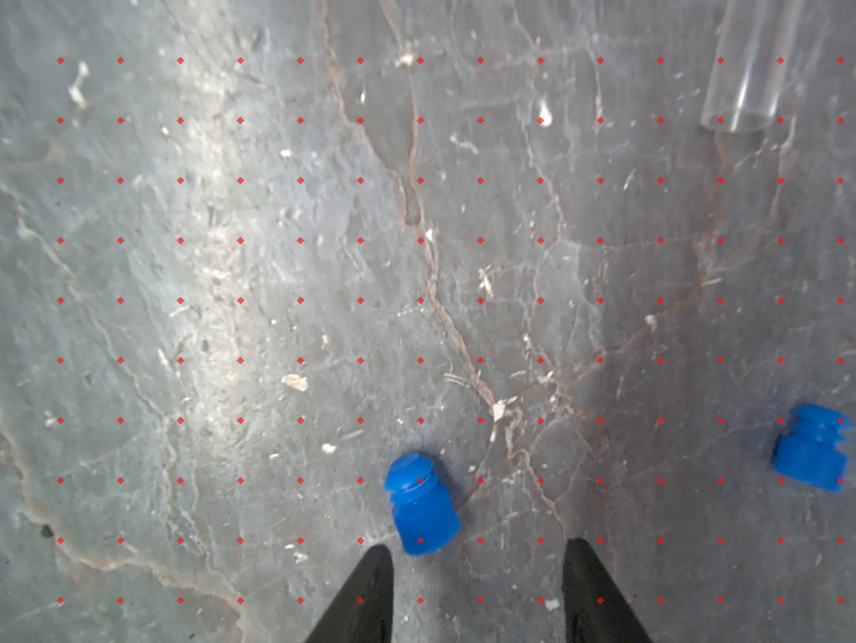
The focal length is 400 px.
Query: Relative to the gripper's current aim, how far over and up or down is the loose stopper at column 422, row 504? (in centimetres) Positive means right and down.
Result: [-1.4, -0.5]
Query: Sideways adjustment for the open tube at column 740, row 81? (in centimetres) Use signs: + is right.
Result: 6.6
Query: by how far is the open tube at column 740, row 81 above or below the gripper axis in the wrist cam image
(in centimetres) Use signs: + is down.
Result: -9.9
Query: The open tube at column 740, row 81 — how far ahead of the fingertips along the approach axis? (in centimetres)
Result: 5.6
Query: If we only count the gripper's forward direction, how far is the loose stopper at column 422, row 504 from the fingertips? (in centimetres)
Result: 1.6
